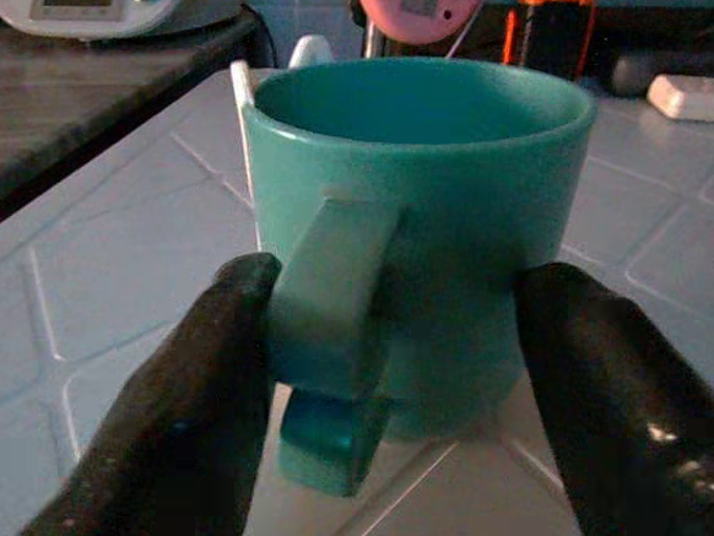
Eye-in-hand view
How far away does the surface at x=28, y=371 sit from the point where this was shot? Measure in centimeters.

About 16.8 centimeters

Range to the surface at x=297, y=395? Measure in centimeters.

About 8.2 centimeters

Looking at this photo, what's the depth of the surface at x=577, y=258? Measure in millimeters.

About 228 millimeters

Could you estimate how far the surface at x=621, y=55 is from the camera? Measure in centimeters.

About 42.7 centimeters

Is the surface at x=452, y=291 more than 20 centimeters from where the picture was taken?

No

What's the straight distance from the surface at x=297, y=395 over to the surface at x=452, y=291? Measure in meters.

About 0.036 meters

